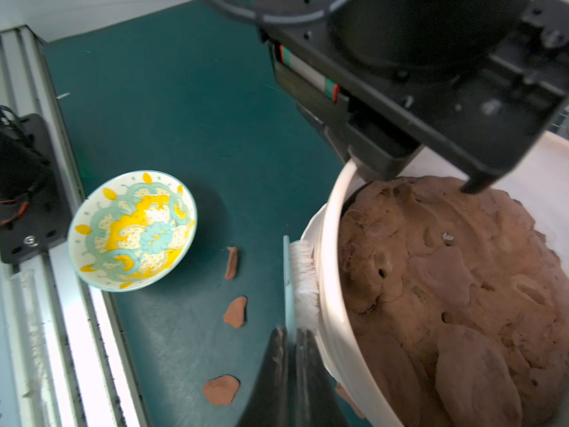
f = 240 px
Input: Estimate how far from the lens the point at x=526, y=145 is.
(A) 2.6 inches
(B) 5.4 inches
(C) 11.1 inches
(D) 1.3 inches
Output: A
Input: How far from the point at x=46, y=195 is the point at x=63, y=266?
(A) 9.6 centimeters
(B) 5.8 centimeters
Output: A
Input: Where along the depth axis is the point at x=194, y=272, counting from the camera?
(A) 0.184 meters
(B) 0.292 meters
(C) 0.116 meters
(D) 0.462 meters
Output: B
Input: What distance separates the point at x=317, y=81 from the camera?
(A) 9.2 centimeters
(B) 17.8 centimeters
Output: A
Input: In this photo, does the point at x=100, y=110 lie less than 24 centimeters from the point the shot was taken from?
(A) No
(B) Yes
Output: A
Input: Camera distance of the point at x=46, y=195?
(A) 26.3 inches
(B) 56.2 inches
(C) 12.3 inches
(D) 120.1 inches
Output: C
